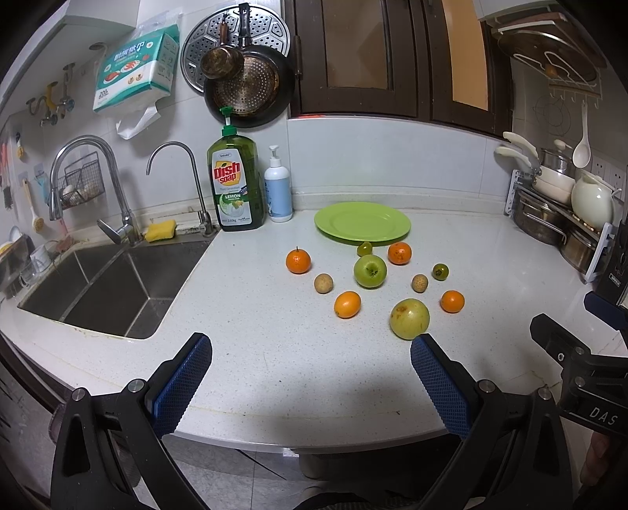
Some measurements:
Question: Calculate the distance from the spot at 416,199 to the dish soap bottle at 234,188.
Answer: 19.0 in.

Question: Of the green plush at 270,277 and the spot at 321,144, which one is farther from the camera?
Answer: Not visible.

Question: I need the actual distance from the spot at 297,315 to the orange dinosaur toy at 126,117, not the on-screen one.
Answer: Orange dinosaur toy not found.

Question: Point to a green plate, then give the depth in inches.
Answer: 362,223, 21.6 in

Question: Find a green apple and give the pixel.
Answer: 370,271

